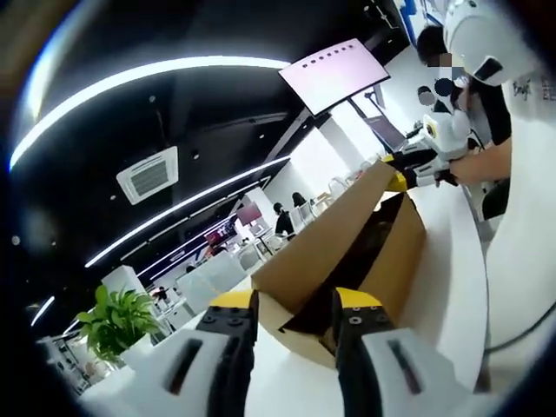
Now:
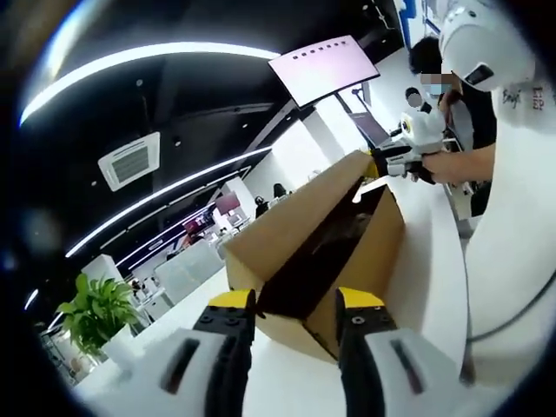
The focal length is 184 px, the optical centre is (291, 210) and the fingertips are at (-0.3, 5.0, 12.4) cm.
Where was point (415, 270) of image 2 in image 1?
[435, 278]
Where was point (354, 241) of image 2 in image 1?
[375, 251]
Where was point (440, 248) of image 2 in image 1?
[460, 253]
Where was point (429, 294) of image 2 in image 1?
[449, 302]
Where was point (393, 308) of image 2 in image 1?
[412, 319]
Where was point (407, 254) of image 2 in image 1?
[428, 263]
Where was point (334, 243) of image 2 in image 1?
[355, 254]
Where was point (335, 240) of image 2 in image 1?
[356, 250]
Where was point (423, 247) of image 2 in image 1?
[444, 253]
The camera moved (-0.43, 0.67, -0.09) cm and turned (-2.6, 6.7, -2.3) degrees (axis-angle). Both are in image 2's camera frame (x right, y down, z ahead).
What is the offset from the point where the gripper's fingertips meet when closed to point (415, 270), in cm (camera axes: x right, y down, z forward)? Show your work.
Match in image 1: (435, 278)
Lens distortion: too large to triangulate
Depth ≈ 20.0 cm
Right of the camera ≈ 17.0 cm
Down from the camera ≈ 8.2 cm
Offset = (right, down, depth) - fingertips = (17.0, 8.2, 20.0) - (-0.3, 5.0, 12.4) = (17.3, 3.2, 7.6) cm
Between the fingers? no
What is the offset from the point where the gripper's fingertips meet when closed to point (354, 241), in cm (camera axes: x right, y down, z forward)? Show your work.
Match in image 1: (375, 251)
Lens distortion: small
Without the rotation = (375, 251) rotated by (2.6, -6.7, 2.3) degrees = (348, 243)
Parallax in x = 348 - 354 = -6 px, too small to triangulate
Depth ≈ 29.0 cm
Right of the camera ≈ 10.4 cm
Down from the camera ≈ 5.0 cm
Offset = (right, down, depth) - fingertips = (10.4, 5.0, 29.0) - (-0.3, 5.0, 12.4) = (10.7, 0.0, 16.6) cm
Between the fingers? no
